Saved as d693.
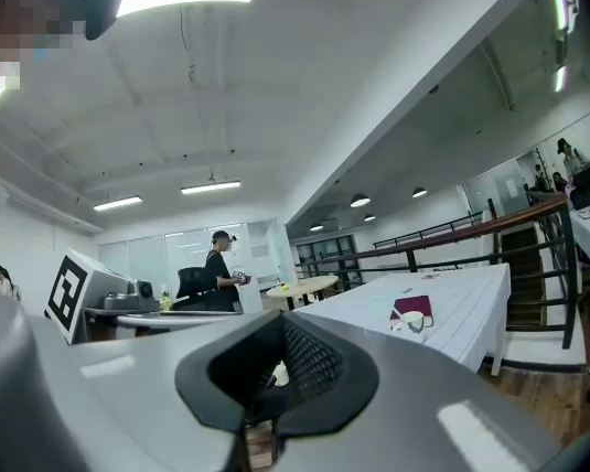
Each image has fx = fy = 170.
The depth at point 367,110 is 5 ft.
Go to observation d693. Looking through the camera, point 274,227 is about 16 ft away.
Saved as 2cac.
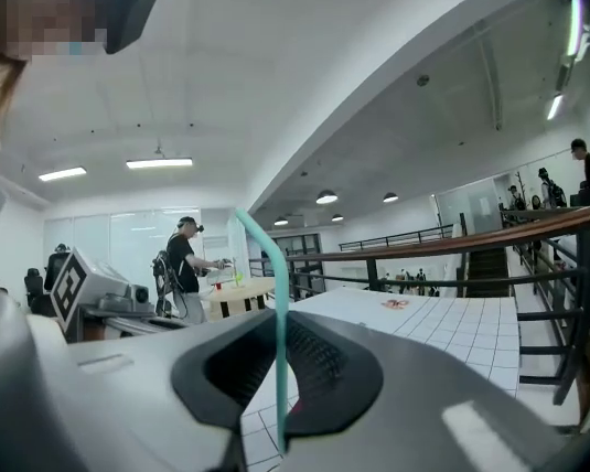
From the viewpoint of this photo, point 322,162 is 14 ft away.
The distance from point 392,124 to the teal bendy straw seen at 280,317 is 15 ft.
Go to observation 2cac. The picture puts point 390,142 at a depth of 12 ft.
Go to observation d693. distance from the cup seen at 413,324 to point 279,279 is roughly 15 ft
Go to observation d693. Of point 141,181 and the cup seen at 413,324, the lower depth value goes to the cup seen at 413,324.
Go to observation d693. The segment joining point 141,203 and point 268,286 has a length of 14 ft.
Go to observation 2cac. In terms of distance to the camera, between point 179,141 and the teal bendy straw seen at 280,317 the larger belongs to point 179,141.
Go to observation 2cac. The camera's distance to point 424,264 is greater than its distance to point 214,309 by 6 ft.
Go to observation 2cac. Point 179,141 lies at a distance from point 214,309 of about 12 ft.
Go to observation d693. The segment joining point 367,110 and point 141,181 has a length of 15 ft.
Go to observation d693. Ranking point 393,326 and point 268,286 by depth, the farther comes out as point 268,286.
